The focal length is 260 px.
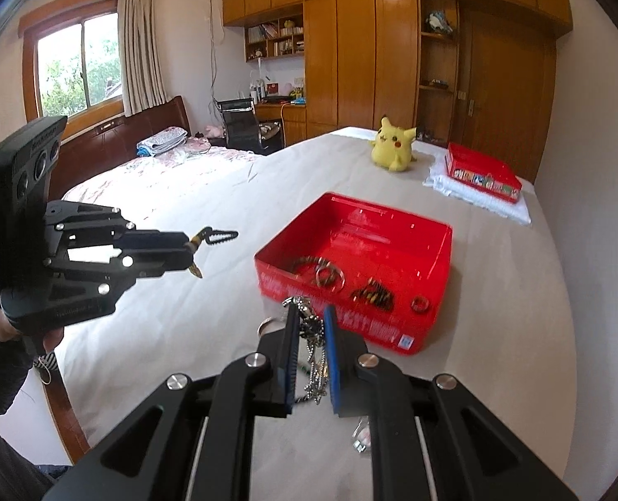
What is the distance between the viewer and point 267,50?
2457 millimetres

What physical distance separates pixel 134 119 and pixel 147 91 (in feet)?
1.02

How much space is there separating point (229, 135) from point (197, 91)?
2.553 ft

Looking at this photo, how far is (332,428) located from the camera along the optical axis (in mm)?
221

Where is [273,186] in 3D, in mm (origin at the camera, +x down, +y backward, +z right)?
(-170, -654, -95)

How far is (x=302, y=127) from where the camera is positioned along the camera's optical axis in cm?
246.2

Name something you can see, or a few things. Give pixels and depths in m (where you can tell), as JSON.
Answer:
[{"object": "yellow plush toy", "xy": [394, 146], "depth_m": 0.667}, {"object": "silver chain necklace", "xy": [317, 369]}, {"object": "black cord pendant", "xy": [220, 237]}, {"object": "red open box", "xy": [435, 245], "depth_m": 0.417}, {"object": "dark bead bracelet", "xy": [373, 294]}, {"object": "red tin lid", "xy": [482, 172], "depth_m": 0.585}]

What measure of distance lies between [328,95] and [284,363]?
8.300 ft

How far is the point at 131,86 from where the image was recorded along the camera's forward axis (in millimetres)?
1601

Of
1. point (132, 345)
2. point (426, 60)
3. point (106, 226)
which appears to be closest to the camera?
point (106, 226)

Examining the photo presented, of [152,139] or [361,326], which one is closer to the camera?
[361,326]

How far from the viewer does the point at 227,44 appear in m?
2.31

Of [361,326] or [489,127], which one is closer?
[361,326]

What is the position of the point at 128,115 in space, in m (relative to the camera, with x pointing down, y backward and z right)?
(-1.315, -1.732, -1.754)

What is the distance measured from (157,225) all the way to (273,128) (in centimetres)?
228.6

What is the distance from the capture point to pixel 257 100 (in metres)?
2.80

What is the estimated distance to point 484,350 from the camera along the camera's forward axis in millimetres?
273

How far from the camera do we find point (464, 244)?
45.2cm
